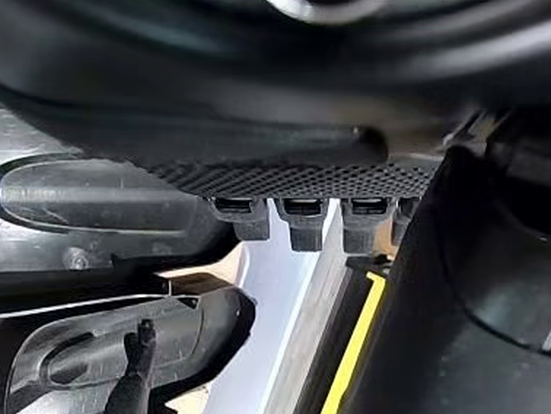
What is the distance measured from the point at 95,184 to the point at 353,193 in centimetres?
29.3

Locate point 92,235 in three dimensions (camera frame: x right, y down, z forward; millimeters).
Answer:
(-140, 25, 370)

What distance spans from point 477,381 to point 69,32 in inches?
2.55

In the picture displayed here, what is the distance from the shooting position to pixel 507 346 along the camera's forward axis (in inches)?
2.11

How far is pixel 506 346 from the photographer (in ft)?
0.176

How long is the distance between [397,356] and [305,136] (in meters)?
0.036

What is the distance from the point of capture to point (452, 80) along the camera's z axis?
0.160 feet

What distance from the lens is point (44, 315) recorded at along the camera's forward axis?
0.370m

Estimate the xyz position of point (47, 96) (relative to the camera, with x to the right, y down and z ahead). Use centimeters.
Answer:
(-2.7, -1.3, 6.2)

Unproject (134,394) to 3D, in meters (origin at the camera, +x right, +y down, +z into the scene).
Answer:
(-0.111, 0.148, 0.351)

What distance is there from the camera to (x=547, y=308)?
50mm

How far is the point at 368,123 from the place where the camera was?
0.056 metres

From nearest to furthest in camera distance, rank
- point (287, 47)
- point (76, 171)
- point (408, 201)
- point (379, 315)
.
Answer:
point (287, 47)
point (379, 315)
point (408, 201)
point (76, 171)

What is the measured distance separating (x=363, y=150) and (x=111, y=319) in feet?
1.246

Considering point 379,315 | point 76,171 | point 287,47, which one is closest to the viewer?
point 287,47

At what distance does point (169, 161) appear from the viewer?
72 mm

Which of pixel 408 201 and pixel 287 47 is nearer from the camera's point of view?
pixel 287 47

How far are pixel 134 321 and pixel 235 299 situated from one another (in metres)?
0.124

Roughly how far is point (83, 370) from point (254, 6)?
0.418 m

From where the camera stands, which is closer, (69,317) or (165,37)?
(165,37)

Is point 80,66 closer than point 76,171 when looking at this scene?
Yes

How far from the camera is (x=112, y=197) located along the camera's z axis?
0.368m

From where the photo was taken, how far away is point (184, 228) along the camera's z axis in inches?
16.49
